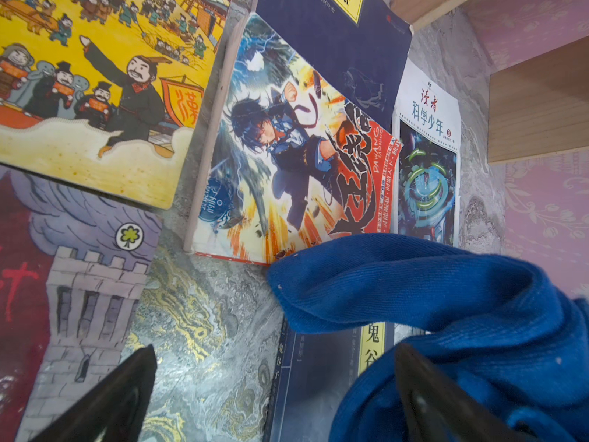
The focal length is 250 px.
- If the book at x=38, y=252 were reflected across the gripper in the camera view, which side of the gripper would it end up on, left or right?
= right
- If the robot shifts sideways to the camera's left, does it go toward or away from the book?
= toward
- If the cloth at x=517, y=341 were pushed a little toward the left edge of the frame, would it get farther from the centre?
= no
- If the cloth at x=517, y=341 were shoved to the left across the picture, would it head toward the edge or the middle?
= the middle
